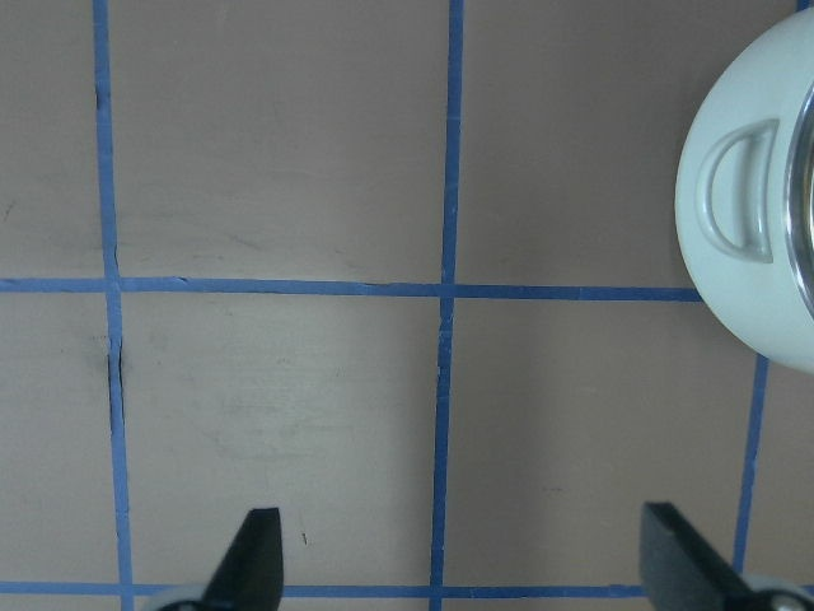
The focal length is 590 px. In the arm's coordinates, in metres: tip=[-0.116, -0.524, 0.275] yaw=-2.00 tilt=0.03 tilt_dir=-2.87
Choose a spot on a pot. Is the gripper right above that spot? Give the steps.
Pot: pixel (744, 217)
Where the gripper would land: (419, 337)
Error right in the picture ≈ 0.175 m
Error up in the picture ≈ 0.084 m
Picture right, in the arm's axes = (cos(yaw), sin(yaw)) = (cos(-2.00), sin(-2.00)) = (-0.416, -0.909)
Picture up, in the arm's axes = (-sin(yaw), cos(yaw)) = (0.909, -0.416)
Move = error right · picture right + error up · picture up = 0.175 · (-0.416, -0.909) + 0.084 · (0.909, -0.416) = (0.004, -0.194) m
Goal = tip + move = (-0.116, -0.524) + (0.004, -0.194) = (-0.112, -0.718) m
Distance to move = √(0.004² + (-0.194)²) = 0.194 m
Lined up (within 0.02 m)? 0.194 ≥ 0.02, so no
